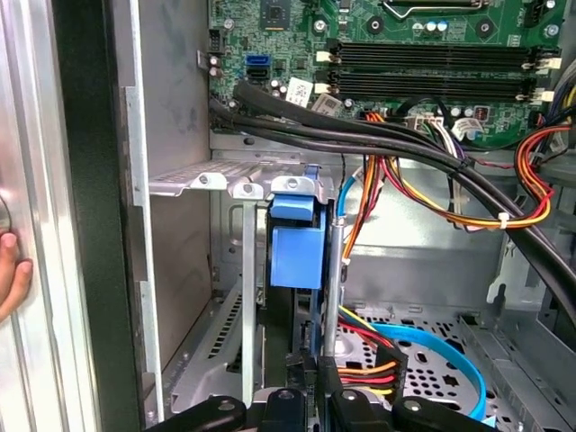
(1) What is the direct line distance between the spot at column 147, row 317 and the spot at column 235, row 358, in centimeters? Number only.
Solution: 8.7
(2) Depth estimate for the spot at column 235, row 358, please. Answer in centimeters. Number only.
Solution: 22.2
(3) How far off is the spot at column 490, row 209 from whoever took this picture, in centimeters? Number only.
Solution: 20.8
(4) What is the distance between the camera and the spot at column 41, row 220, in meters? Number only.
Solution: 0.336
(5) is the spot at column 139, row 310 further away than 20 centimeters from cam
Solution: no
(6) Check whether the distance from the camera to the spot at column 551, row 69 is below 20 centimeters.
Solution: no
